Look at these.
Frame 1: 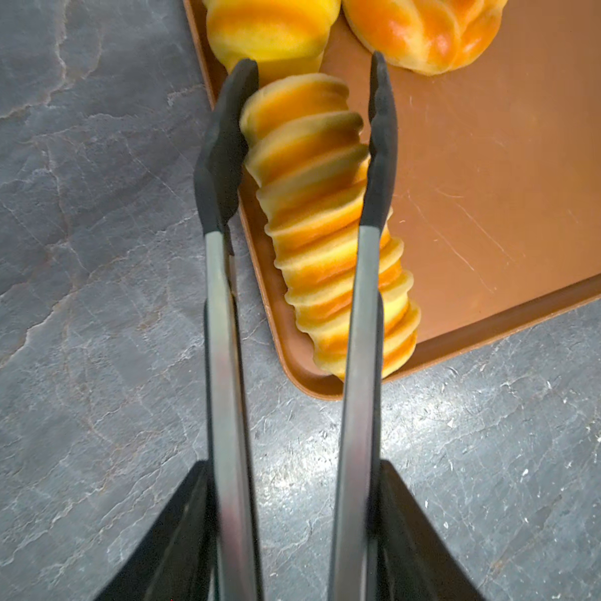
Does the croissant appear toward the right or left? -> Right.
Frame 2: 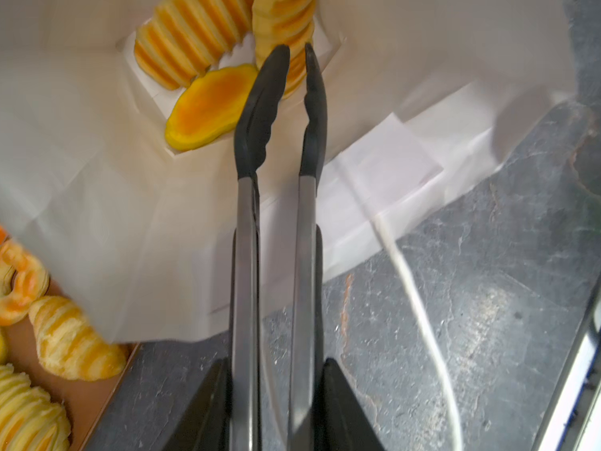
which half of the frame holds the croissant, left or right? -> Left.
